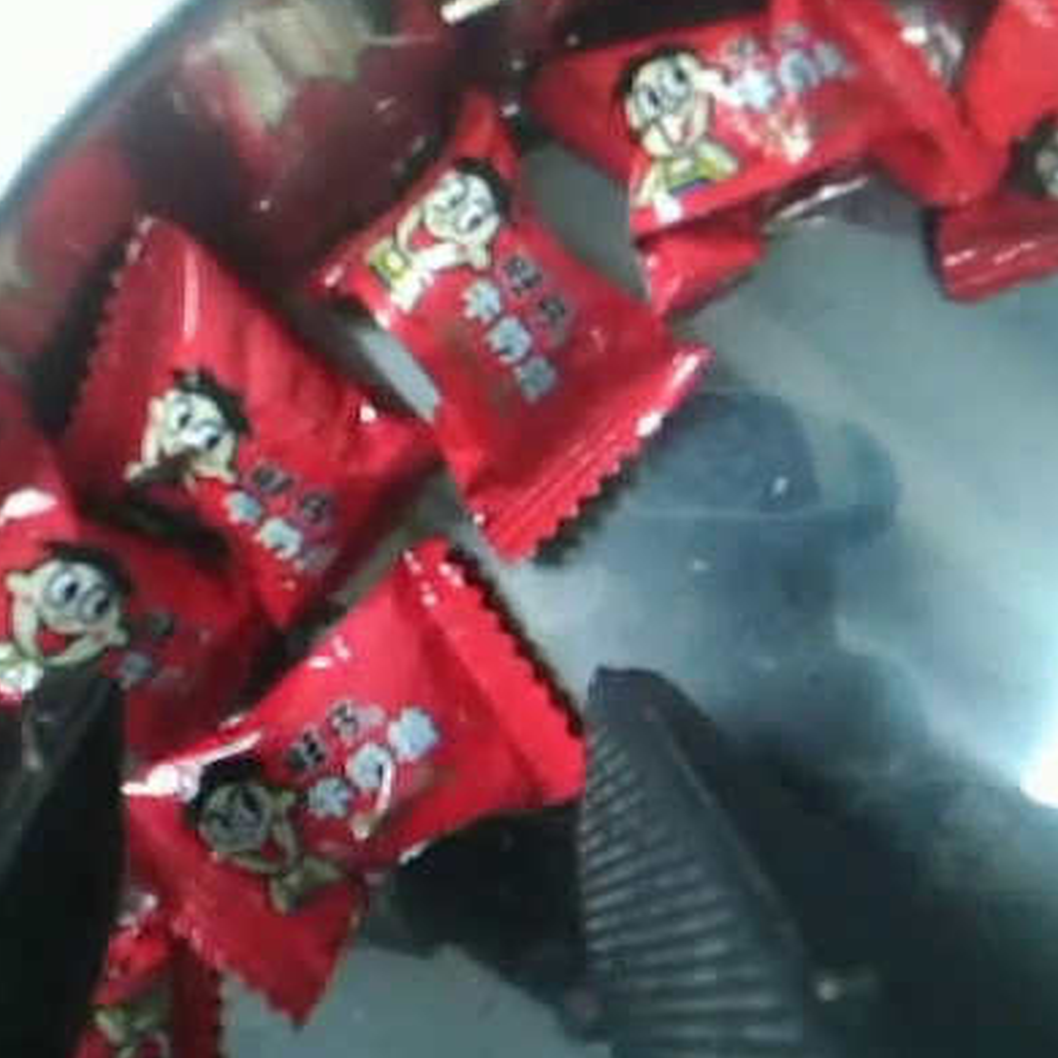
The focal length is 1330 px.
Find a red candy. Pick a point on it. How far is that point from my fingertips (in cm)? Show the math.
Where the fingertips would meet: at (358, 761), depth ≈ 12.0 cm
Red candy: at (413, 731), depth ≈ 13.1 cm
Ahead = object depth - fingertip depth = 13.1 - 12.0 = 1.1 cm
Right of the fingertips ≈ 0.5 cm
Down from the fingertips ≈ 0.0 cm
Distance = √(ahead² + right² + down²) = √(1.1² + 0.5² + 0.0²) = 1.2 cm
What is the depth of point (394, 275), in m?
0.128
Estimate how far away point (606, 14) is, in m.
0.133
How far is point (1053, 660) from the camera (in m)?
0.127
